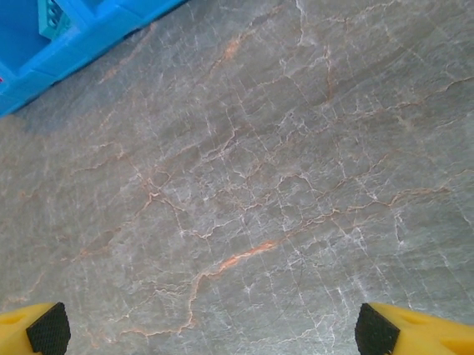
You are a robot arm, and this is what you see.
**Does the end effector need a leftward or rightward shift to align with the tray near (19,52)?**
That's left.

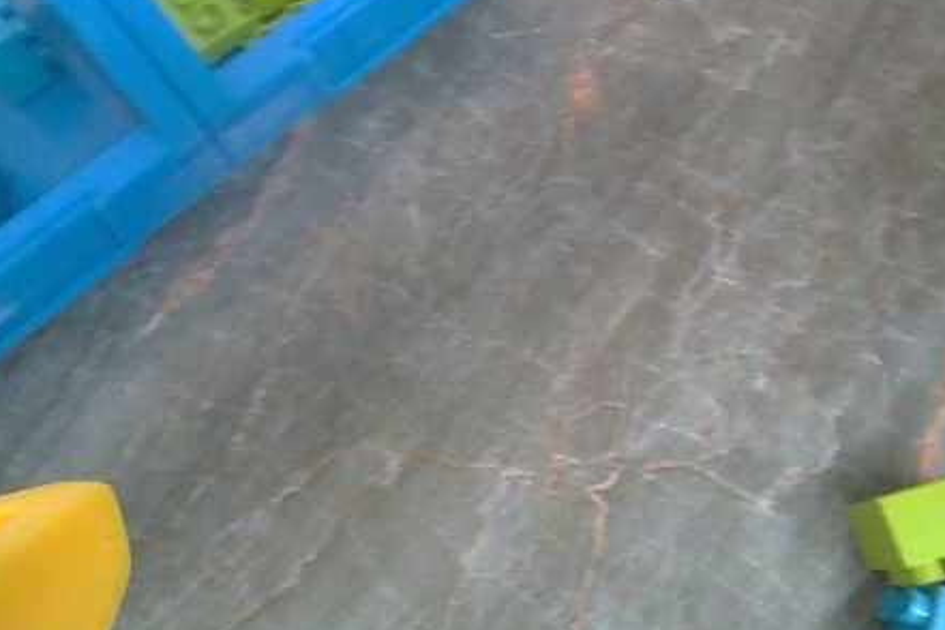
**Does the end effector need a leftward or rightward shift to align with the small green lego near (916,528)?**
That's right.

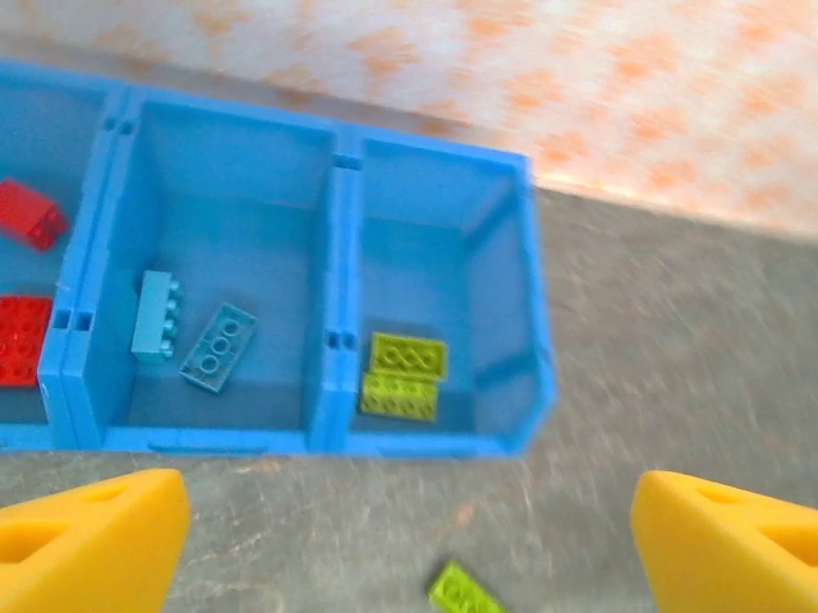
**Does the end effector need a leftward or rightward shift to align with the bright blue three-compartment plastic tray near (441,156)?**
That's right.

